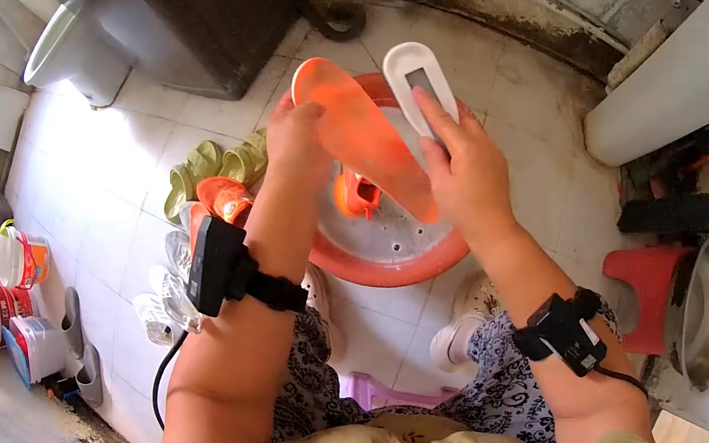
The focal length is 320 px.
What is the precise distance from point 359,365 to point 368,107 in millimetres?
623

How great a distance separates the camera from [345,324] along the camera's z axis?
746mm

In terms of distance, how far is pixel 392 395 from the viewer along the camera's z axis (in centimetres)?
70.4

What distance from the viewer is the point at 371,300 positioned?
750mm

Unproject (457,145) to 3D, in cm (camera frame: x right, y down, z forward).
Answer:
(8.5, -6.4, 24.9)

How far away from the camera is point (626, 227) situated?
69.9cm

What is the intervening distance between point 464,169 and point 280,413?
0.31 m

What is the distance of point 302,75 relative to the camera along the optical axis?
0.30 meters

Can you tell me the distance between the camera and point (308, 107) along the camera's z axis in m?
0.28

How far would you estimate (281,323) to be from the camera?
0.845ft

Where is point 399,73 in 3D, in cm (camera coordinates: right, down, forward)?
(3.9, -13.6, 26.4)

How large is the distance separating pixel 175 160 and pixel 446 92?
85.0 cm

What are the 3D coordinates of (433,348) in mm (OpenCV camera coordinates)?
(187, 304, 701)

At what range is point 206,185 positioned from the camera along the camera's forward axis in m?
0.72

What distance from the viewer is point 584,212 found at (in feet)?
2.39
